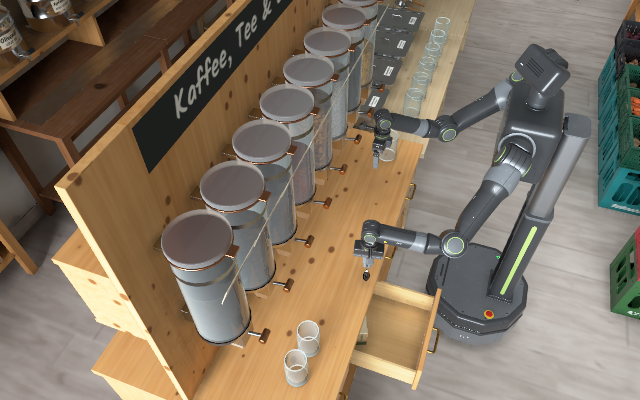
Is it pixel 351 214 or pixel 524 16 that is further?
pixel 524 16

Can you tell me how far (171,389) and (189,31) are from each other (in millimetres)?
3418

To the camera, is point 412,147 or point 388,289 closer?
point 388,289

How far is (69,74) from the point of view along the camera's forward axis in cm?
291.8

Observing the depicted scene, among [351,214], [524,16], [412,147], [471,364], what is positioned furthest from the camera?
[524,16]

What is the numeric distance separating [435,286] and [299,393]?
3.971ft

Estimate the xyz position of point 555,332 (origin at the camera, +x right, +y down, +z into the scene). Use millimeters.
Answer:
(1296, 729, 2734)

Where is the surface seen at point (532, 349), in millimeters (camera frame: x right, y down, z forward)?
(1142, 803, 2671)

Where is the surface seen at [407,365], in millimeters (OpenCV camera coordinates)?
(337, 637, 1911)

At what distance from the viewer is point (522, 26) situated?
485.8 cm

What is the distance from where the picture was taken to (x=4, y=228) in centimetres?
272.3

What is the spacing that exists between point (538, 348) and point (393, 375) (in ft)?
3.984

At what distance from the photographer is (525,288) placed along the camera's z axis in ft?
8.601

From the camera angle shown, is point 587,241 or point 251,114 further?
point 587,241

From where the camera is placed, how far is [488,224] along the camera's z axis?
323.8 centimetres

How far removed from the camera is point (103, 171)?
3.088 feet

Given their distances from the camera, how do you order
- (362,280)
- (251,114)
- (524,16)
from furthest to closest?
1. (524,16)
2. (362,280)
3. (251,114)

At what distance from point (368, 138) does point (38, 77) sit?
6.475ft

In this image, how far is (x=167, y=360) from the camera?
1.403 m

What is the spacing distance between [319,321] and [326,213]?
1.698 ft

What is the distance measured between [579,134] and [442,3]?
2179mm

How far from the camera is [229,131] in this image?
4.608 ft

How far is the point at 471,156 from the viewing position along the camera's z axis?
3.660m
